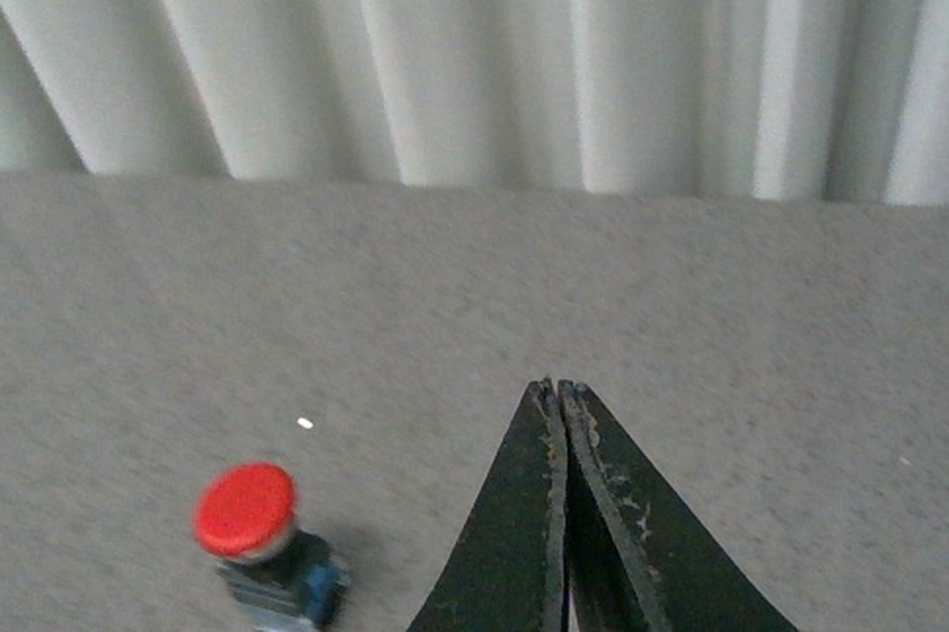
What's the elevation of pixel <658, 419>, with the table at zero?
Approx. 0 mm.

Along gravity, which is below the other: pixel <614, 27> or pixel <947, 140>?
Pixel <947, 140>.

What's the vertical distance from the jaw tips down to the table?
Approx. 234 mm.

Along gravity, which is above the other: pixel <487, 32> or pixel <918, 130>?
Pixel <487, 32>.

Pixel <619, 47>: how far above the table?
Approx. 102 mm.

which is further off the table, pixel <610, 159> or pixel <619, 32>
Pixel <619, 32>.

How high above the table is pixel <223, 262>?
Approx. 0 mm.

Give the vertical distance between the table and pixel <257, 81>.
Approx. 80 mm.

